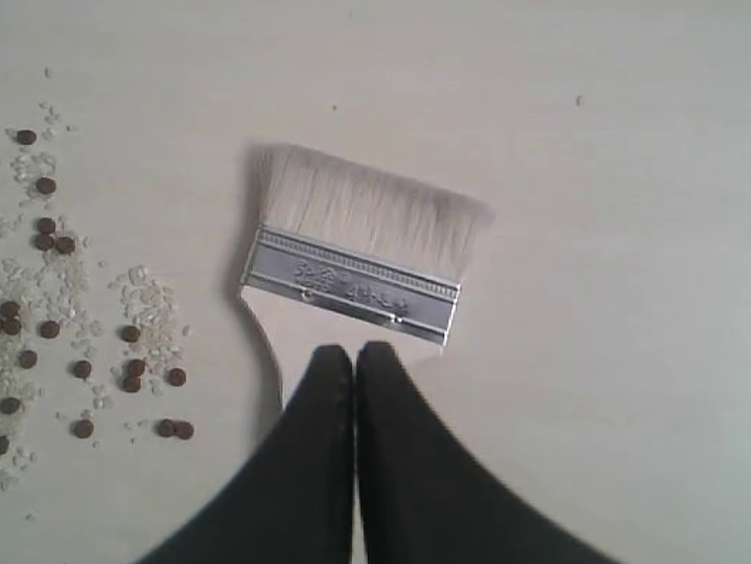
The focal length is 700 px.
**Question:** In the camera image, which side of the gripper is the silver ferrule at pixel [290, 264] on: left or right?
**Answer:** left

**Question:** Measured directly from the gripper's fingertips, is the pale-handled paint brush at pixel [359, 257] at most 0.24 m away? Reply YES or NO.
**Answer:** YES

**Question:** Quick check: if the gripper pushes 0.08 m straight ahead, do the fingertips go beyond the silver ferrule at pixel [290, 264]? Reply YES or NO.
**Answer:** NO

